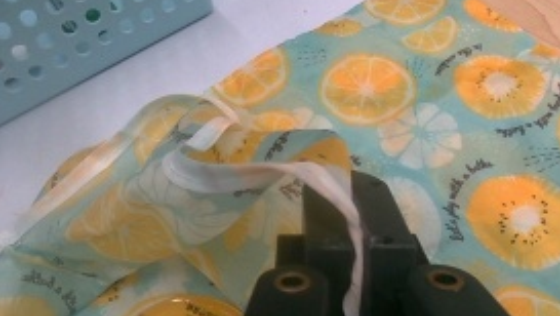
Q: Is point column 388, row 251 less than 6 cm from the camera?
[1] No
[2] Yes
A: [1]
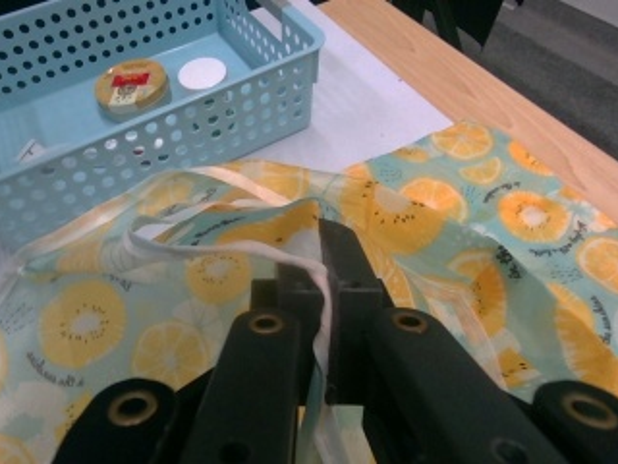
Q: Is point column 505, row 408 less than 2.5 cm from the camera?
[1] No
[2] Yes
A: [1]
